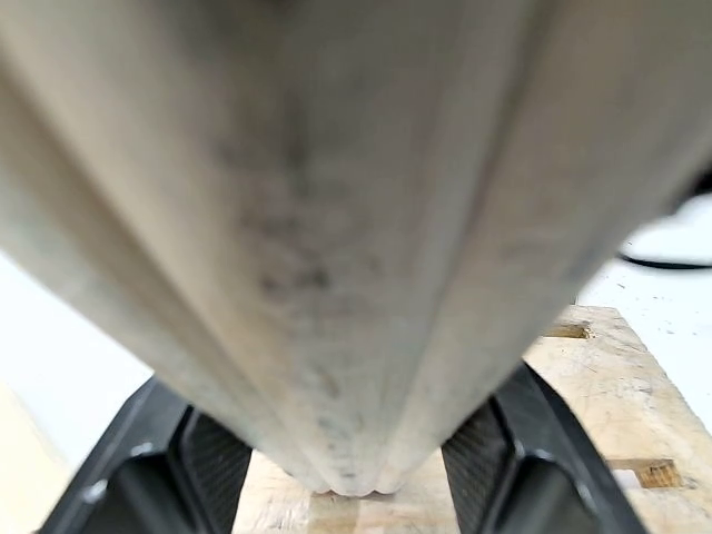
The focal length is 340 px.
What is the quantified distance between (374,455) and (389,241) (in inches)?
2.08

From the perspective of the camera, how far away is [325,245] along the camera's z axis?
0.110 feet

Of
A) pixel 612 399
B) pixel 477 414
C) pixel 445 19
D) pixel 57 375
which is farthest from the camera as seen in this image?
pixel 57 375

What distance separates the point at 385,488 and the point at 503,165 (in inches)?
3.23

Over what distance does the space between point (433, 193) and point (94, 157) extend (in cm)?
3.1

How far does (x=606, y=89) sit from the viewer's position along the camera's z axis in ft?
0.089

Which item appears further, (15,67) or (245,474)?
(245,474)

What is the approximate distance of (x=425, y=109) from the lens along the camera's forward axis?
0.027 m

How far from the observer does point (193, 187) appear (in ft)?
0.100

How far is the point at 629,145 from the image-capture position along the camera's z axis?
30 mm

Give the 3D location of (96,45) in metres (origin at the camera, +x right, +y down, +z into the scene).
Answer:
(-0.020, -0.019, 0.026)

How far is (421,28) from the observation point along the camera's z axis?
2.4 cm

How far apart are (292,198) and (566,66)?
24 millimetres

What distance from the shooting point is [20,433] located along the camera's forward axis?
149mm

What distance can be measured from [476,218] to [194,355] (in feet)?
0.134

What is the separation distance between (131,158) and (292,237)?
0.015 m

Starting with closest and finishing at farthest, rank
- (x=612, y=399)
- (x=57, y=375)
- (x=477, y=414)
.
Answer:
(x=477, y=414) → (x=612, y=399) → (x=57, y=375)

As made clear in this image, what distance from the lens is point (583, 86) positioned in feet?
0.088

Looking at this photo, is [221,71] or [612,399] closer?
[221,71]

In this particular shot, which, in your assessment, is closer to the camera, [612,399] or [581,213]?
[581,213]

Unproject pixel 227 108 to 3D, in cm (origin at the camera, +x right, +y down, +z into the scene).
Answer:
(-1.0, -1.4, 2.7)

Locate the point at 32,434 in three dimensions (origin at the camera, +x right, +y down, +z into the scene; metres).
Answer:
(-0.148, 0.069, 0.152)

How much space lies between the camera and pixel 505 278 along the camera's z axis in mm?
38
